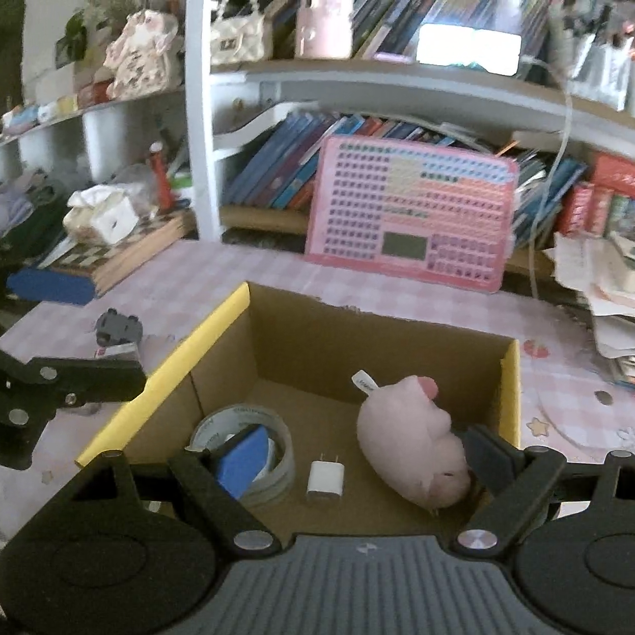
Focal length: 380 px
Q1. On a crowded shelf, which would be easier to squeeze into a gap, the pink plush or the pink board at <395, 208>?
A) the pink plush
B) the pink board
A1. A)

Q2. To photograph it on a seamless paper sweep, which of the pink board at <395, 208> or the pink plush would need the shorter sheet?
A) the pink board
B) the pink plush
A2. B)

